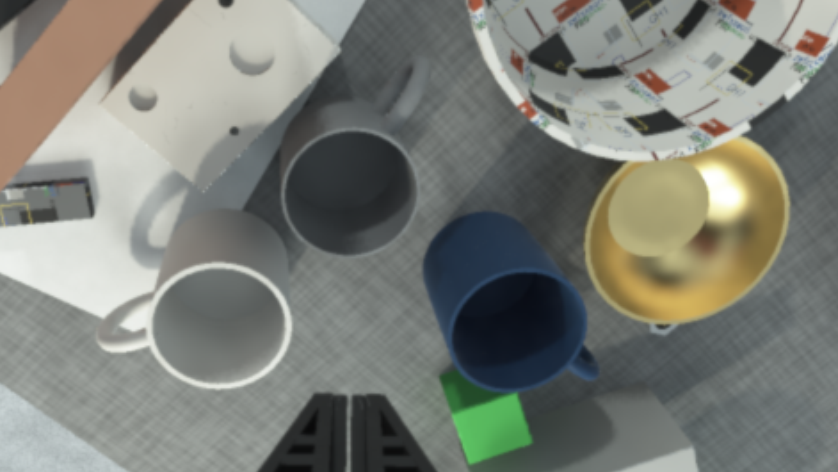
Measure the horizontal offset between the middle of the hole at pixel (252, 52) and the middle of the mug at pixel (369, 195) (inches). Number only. 3.3
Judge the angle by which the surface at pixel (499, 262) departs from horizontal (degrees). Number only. 89
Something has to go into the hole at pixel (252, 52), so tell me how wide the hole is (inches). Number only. 1.0
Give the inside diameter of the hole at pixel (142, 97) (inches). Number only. 0.6
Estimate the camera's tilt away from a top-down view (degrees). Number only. 26
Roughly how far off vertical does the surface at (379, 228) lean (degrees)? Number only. 0
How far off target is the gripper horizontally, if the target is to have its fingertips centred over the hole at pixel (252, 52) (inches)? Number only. 0.9
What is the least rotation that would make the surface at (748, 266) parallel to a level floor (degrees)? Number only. 70
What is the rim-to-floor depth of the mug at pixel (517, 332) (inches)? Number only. 3.2
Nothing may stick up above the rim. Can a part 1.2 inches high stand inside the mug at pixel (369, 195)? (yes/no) Yes.
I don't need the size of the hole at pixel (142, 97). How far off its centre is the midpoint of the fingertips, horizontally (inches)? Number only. 3.3
